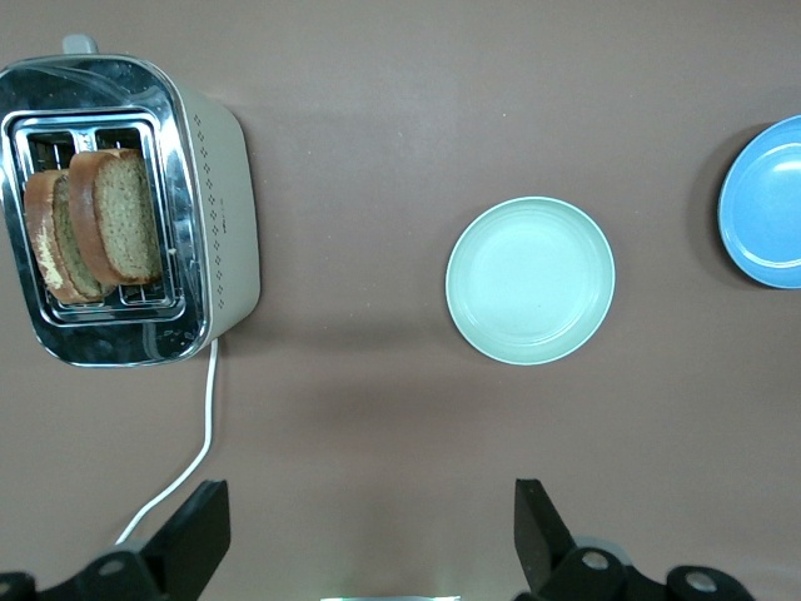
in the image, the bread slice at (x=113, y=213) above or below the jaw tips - above
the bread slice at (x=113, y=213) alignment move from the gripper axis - 21.1 cm to the left; 11.4 cm up
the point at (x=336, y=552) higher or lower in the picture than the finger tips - lower
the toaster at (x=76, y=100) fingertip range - 38.4 cm
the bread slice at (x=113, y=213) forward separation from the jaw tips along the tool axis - 21.1 cm
